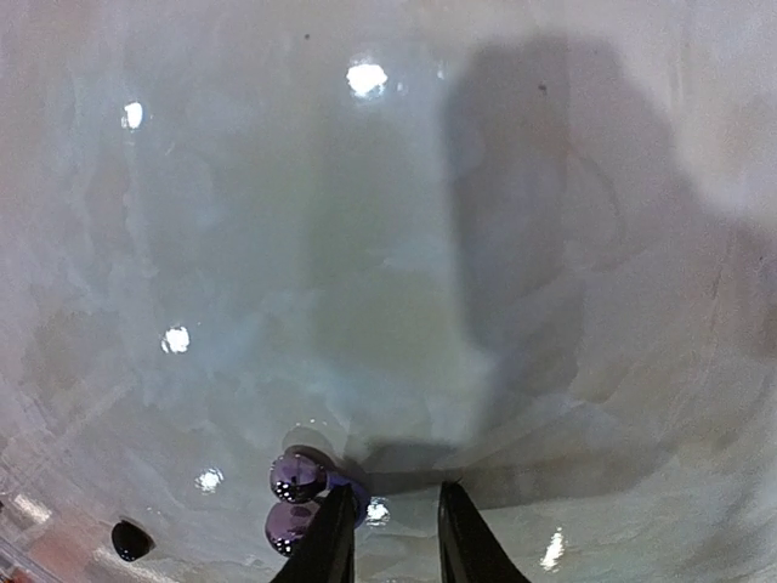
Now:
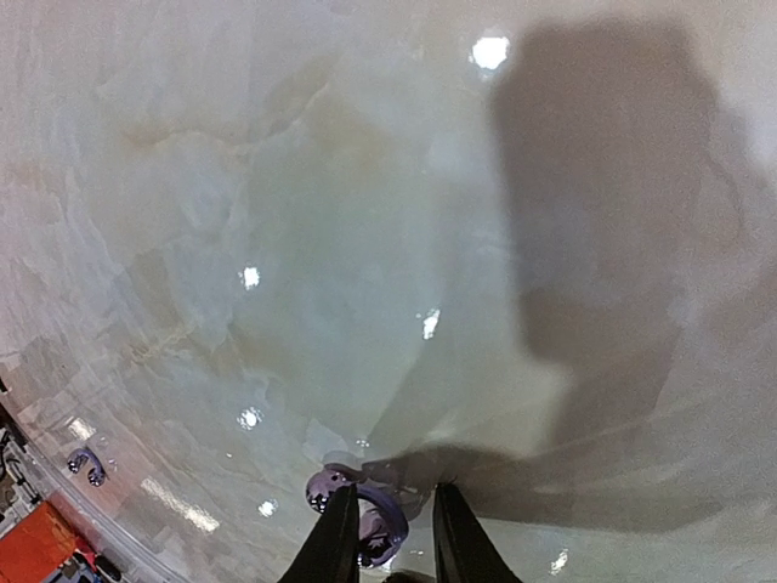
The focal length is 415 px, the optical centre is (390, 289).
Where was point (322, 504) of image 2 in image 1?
on the gripper
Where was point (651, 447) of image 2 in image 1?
[121, 376]
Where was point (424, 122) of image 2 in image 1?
out of view
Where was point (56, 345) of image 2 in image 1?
out of view
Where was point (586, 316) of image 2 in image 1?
[48, 292]
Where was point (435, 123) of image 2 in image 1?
out of view
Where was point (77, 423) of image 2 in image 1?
out of view
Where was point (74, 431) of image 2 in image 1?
out of view
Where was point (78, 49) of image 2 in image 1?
out of view
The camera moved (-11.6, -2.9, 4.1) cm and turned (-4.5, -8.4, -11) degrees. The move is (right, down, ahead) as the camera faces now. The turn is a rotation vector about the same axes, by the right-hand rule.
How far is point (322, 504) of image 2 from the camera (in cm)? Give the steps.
Match in image 1: it moves with the camera, so can't triangulate
Estimated depth ≈ 10.4 cm
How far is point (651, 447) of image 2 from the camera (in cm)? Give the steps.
Match in image 1: (121, 376)
Lens distortion: too large to triangulate
Estimated depth ≈ 6.8 cm
